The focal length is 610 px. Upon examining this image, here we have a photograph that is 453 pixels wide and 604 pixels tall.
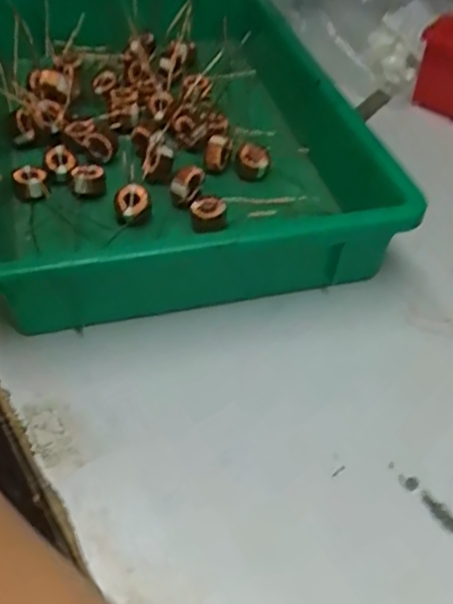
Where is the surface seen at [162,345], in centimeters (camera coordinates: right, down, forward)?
(-3.5, 2.4, 33.4)

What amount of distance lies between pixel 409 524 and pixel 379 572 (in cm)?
2.8

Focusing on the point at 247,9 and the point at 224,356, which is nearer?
the point at 224,356

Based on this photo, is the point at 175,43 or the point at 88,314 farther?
the point at 175,43

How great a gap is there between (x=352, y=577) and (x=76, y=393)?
6.37 inches

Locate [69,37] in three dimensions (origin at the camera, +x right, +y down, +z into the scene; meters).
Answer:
(-0.132, -0.222, 0.512)

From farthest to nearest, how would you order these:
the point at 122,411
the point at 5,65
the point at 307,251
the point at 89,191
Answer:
the point at 5,65
the point at 89,191
the point at 307,251
the point at 122,411

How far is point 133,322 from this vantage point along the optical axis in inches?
13.68

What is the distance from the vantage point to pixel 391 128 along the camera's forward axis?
0.501m

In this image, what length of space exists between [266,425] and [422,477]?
3.07 inches

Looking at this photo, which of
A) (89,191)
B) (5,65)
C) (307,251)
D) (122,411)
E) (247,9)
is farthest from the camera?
(247,9)

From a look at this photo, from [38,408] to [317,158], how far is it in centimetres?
26.7

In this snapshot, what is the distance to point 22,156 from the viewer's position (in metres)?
0.453

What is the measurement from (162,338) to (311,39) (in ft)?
1.146

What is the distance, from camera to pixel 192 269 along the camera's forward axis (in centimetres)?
32.5

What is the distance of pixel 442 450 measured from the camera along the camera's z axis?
0.301m

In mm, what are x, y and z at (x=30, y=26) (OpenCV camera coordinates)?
(-159, -223, 491)

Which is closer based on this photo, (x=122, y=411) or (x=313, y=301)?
(x=122, y=411)

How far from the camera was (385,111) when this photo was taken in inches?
20.60

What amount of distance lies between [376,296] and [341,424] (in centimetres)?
9.4

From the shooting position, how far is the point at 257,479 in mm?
282

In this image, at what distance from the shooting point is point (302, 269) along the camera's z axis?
351 millimetres

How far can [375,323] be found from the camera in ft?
1.159
